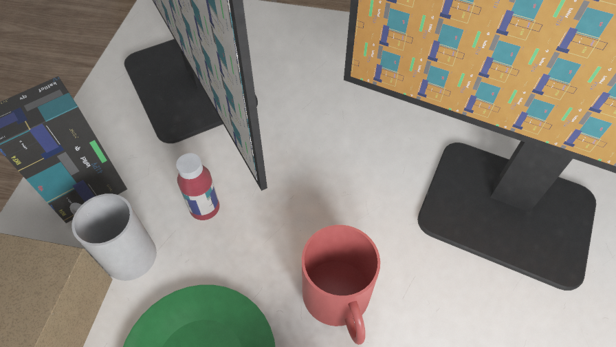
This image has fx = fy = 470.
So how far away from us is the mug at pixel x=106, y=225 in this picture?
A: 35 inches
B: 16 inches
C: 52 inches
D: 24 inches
D: 24 inches
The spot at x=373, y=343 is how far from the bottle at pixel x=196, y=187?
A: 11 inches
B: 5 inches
A: 11 inches
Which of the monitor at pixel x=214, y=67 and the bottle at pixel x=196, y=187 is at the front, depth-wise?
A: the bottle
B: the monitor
B: the monitor
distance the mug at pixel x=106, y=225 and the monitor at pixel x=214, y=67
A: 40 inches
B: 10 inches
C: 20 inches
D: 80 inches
B: 10 inches
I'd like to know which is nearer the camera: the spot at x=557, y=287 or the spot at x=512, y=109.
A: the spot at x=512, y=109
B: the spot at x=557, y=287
A: the spot at x=512, y=109
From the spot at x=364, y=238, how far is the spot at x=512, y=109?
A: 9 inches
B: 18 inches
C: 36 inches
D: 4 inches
A: 9 inches
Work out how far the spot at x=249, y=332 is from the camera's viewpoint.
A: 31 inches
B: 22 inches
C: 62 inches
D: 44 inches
B: 22 inches
